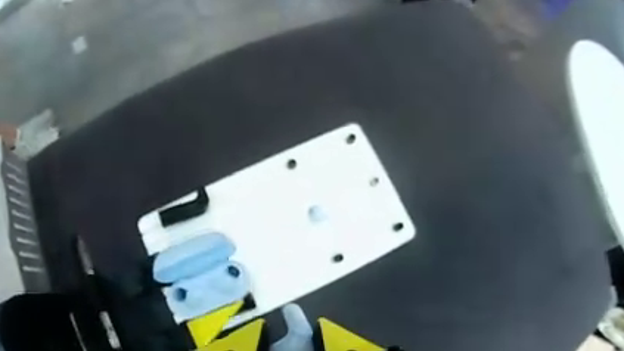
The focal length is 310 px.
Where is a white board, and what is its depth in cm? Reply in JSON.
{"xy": [314, 213], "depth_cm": 35.4}
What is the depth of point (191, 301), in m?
0.166
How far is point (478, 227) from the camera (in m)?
0.366
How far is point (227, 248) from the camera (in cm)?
16.4
